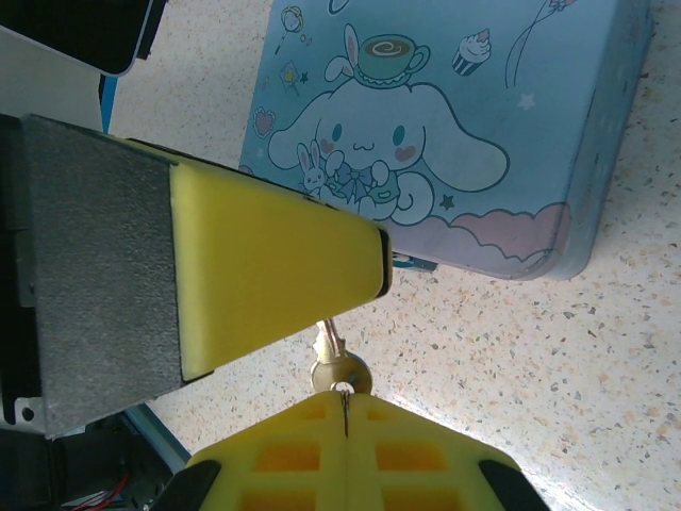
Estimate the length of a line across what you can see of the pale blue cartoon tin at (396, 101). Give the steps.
True size: about 18.0 cm
Edges: (259, 73), (618, 147)
Apparent size = sqrt((618 - 259)^2 + (147 - 73)^2) = 367 px
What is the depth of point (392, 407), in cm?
8.2
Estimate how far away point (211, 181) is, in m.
0.065
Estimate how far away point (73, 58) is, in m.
0.103
